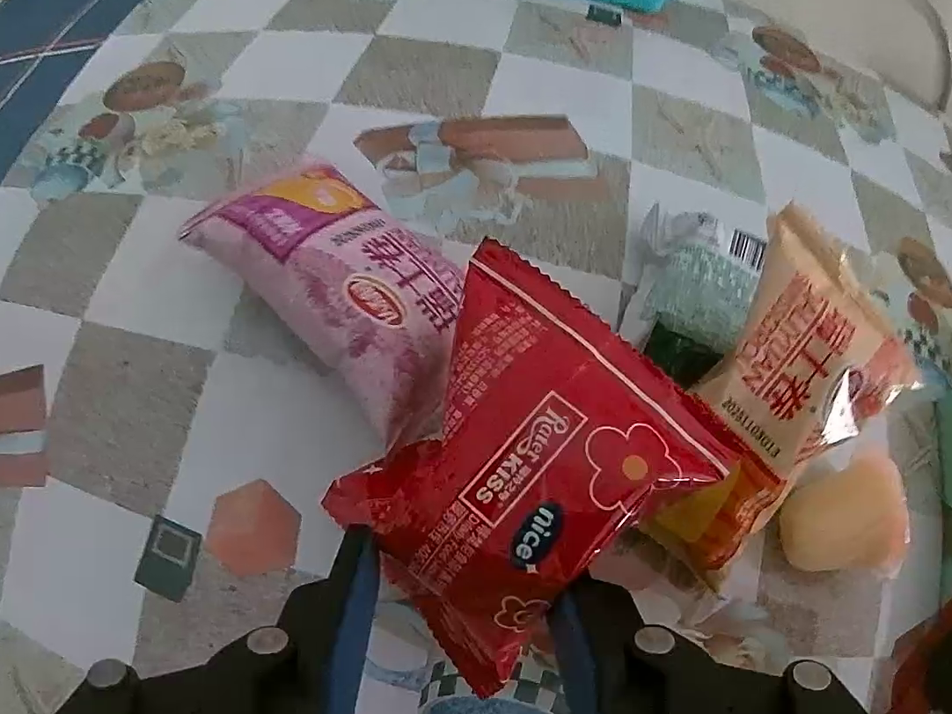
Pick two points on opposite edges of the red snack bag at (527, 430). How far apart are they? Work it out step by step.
Actual size ≈ 6.7 cm
Edges: (388, 563), (624, 340)
Size in the image = √((624 − 388)² + (563 − 340)²) = 325 px
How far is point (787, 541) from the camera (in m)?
0.149
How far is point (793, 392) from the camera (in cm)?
11.4
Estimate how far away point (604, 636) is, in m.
0.081
